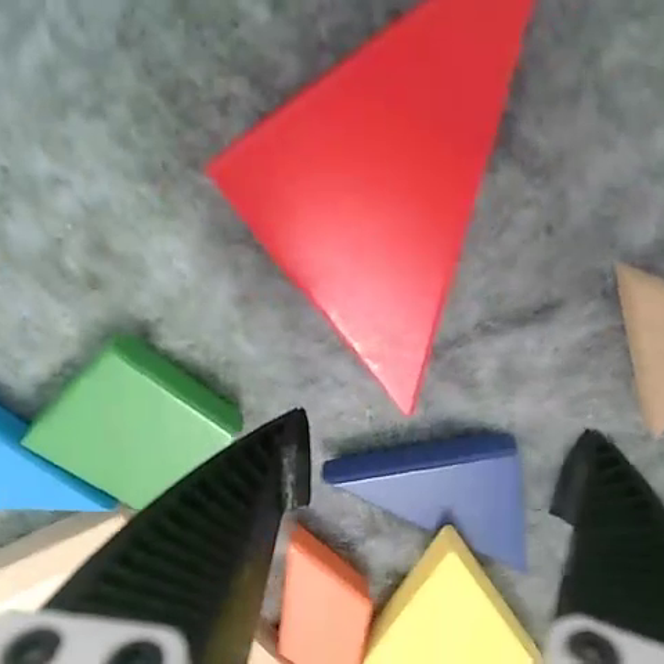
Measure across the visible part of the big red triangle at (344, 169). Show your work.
True span ≈ 4.5 cm
Opposite edges: (239, 138), (474, 208)
Span in pixels = √((474 - 239)² + (208 - 138)²) = 245 px
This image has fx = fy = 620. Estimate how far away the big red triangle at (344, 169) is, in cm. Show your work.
Depth = focal length × true span / span in pixels = 620 × 4.5 / 245 = 11.4 cm
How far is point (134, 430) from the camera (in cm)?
14.1
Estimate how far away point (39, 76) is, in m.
0.110
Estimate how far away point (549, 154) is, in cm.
12.0
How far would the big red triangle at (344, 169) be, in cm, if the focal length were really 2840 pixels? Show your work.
Depth = focal length × true span / span in pixels = 2840 × 4.5 / 245 = 52.2 cm
